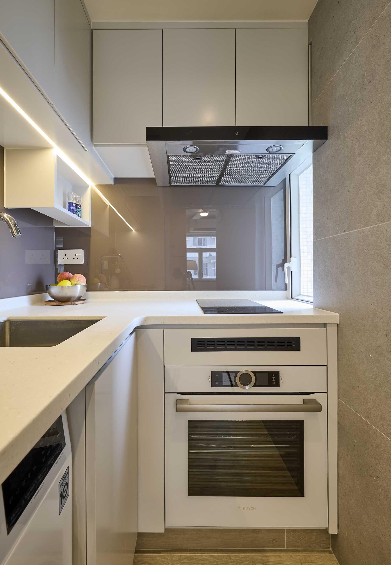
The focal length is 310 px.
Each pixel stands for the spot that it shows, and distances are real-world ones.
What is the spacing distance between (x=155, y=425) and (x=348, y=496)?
2.60ft

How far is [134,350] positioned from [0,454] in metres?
0.93

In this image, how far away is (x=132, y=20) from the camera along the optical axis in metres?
1.51

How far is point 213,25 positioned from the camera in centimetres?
150

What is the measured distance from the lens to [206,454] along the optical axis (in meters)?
1.27

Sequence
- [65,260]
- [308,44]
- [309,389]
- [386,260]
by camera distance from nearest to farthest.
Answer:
[386,260], [309,389], [308,44], [65,260]

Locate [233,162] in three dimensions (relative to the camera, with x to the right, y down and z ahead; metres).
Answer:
(0.19, -0.61, 1.58)

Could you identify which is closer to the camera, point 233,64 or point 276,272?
point 233,64

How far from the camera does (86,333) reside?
0.87 m

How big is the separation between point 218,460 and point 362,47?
5.32 feet

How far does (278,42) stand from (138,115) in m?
0.77

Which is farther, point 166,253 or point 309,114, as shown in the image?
point 166,253

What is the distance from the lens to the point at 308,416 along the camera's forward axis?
1276 millimetres

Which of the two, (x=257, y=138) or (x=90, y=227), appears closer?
(x=257, y=138)

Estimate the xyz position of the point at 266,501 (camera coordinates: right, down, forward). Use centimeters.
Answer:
(29, 89, 126)

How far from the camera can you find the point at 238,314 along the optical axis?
4.21 ft

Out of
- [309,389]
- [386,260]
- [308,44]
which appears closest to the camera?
[386,260]

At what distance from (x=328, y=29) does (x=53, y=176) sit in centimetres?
135

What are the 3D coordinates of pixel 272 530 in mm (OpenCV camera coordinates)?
(323, 1045, 1308)

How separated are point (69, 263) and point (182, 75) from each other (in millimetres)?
1237

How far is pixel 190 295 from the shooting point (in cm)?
196

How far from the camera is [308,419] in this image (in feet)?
4.18

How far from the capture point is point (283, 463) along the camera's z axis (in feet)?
4.18
